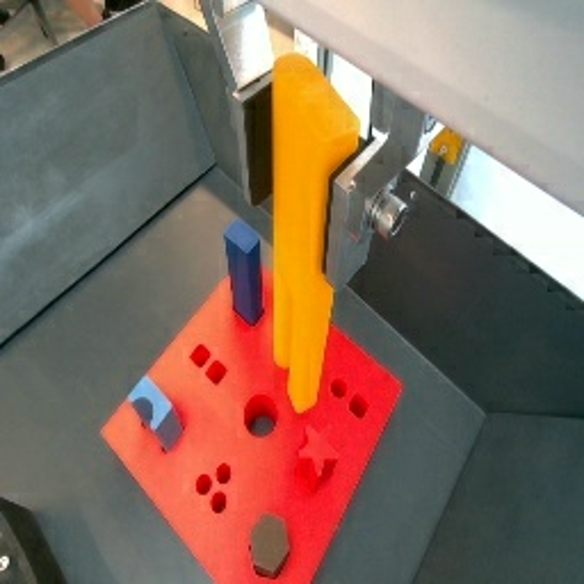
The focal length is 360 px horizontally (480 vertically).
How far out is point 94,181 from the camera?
509mm

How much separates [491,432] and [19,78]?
67.5 cm

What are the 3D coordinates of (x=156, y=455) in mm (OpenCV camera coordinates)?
(-129, 122, 354)

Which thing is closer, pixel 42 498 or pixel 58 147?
pixel 42 498

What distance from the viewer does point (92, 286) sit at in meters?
0.499

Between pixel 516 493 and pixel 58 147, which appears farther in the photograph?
pixel 58 147

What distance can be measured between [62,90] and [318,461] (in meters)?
0.499

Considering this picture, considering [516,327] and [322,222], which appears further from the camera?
[516,327]

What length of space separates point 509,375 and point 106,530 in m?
0.455

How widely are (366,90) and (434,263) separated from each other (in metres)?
0.208

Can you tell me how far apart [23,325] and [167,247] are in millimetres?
200

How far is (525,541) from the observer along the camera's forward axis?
1.031 feet

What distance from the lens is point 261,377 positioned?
0.393 metres

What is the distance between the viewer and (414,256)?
0.428 m

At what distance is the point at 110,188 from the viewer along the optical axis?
520 millimetres

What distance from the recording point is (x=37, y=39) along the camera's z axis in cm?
209.1

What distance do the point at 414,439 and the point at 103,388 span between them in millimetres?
377

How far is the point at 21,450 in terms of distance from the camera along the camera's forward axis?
1.313 feet

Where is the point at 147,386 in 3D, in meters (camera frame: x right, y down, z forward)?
(-0.129, 0.067, 0.332)

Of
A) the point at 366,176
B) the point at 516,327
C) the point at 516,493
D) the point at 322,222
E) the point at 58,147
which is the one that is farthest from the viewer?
the point at 58,147

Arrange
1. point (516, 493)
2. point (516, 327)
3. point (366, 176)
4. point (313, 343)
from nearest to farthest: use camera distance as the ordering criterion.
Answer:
point (366, 176), point (313, 343), point (516, 493), point (516, 327)

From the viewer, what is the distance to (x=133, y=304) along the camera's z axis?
19.19 inches

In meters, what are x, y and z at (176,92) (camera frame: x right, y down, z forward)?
(-0.175, -0.242, 0.571)
